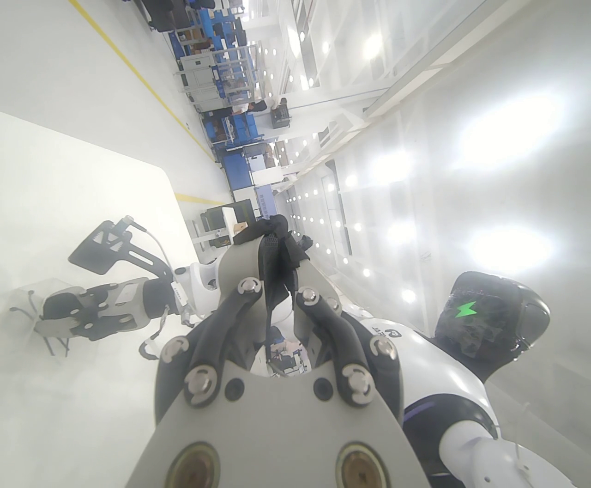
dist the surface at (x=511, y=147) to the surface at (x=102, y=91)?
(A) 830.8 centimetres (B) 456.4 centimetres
B
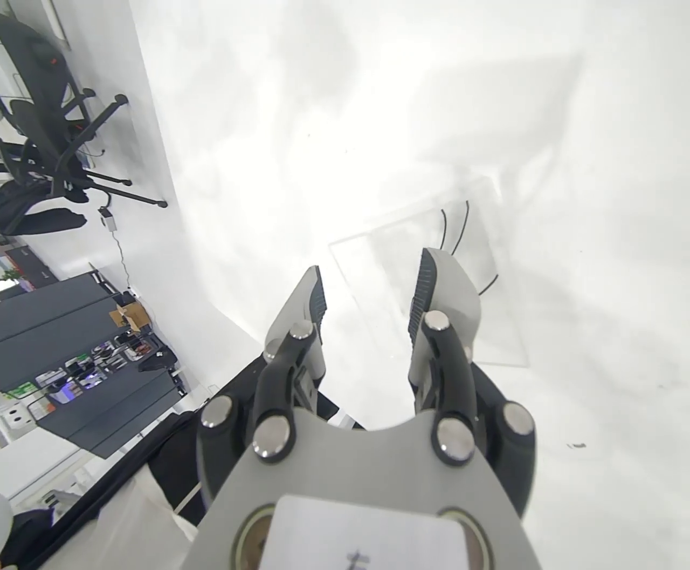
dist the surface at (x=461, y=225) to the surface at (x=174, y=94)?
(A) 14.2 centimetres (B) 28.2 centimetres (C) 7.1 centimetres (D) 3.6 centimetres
B
